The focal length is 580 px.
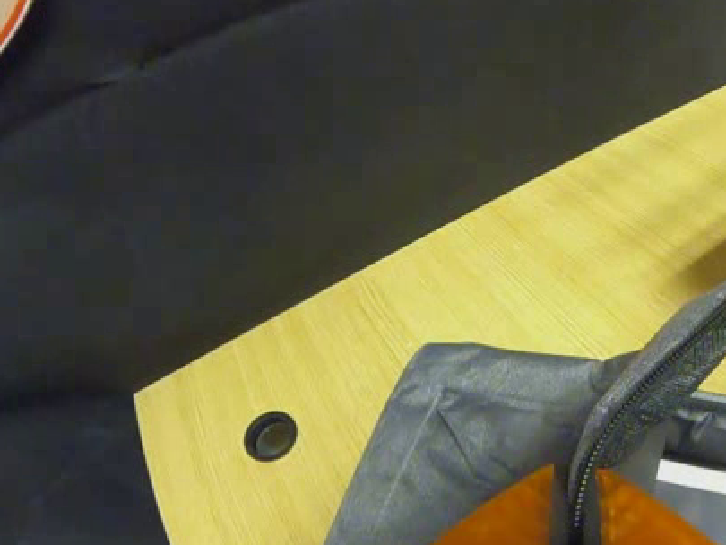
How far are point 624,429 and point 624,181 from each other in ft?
1.727

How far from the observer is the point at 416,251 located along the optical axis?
2.045 feet

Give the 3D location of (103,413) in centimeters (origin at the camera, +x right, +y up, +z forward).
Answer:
(-31.8, -18.1, 61.0)

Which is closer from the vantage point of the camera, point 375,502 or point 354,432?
point 375,502

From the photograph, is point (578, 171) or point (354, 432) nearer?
point (354, 432)

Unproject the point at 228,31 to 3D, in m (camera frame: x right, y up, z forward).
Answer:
(-0.108, 0.186, 0.370)

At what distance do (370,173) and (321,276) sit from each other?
0.145m

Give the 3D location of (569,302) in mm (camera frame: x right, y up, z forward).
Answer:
(190, -32, 506)

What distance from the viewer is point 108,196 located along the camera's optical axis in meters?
0.436

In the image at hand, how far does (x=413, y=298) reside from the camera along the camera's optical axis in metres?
0.580

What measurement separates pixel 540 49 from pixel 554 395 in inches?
14.02

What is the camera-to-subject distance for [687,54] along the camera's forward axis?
22.20 inches

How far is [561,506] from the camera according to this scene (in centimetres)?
11.4

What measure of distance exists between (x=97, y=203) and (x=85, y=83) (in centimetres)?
11.6

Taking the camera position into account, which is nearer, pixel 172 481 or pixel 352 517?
pixel 352 517

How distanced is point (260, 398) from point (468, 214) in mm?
318

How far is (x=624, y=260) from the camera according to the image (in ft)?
1.684

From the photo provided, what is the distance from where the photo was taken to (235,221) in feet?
1.667

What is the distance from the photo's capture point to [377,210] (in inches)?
22.35

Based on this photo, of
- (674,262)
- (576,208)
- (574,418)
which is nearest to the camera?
(574,418)

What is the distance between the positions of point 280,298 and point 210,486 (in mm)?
230

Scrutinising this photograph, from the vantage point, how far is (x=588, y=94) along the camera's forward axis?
55.4 cm

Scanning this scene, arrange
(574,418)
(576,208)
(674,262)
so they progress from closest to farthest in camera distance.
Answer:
(574,418), (674,262), (576,208)
